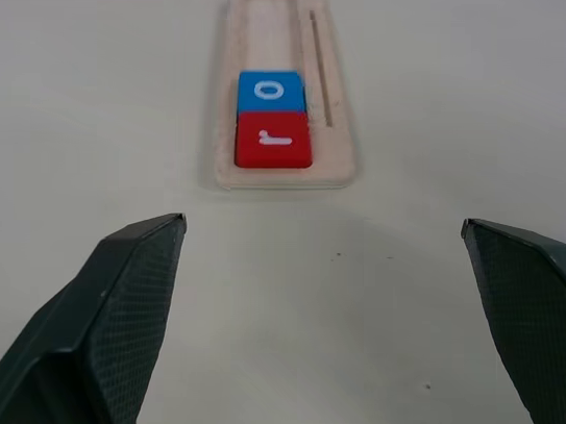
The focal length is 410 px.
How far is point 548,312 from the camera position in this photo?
0.067 meters

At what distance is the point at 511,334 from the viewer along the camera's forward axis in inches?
3.08

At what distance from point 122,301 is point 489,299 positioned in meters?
0.075

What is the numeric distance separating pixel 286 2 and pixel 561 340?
0.910ft

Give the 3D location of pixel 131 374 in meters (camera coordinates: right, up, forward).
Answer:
(-0.026, -0.028, 0.070)

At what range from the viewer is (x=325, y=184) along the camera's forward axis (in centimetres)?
18.8

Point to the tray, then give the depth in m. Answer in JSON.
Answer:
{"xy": [276, 25], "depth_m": 0.263}

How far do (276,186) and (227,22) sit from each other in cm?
14.3

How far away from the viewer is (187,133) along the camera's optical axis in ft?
0.684

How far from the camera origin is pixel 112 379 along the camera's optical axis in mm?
64

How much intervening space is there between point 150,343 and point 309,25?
0.785ft

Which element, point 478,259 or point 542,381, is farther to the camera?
point 478,259

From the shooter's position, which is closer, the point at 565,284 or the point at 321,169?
the point at 565,284

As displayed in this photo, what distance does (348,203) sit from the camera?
18.4cm

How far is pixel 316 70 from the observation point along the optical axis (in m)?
0.233

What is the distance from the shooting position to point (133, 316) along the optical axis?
7.1 cm

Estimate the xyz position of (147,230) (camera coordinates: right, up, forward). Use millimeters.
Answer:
(-27, -4, 81)

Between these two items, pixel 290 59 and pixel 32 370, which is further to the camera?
pixel 290 59
